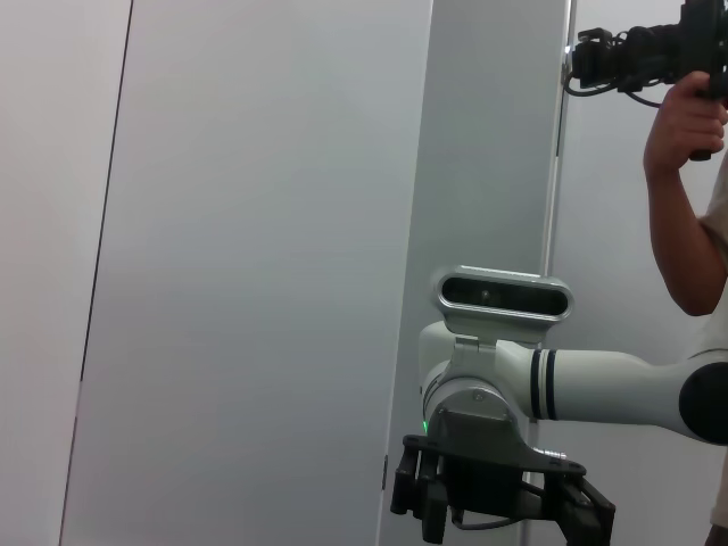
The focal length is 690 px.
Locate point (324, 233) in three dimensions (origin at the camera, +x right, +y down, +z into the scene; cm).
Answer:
(-4.2, -5.7, 91.8)

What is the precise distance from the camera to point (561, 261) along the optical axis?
4.677 feet

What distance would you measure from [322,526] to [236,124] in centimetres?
53.3

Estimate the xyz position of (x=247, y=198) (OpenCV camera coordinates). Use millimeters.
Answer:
(-144, -103, 917)

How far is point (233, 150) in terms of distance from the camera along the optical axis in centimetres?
92.4

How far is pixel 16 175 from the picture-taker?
720mm

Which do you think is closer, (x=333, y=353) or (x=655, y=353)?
(x=333, y=353)

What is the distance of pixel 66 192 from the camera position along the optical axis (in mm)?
810

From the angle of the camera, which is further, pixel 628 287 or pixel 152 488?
pixel 628 287

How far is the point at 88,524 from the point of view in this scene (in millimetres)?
848

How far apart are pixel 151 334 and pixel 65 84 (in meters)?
0.314

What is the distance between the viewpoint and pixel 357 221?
0.923 meters

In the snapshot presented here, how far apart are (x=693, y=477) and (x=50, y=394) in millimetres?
1135

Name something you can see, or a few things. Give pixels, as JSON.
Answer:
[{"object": "person", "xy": [673, 222]}]

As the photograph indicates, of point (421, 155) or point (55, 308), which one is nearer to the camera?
point (55, 308)

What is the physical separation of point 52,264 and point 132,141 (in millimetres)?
210

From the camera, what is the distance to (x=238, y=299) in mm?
899

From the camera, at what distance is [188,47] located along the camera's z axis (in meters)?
0.939
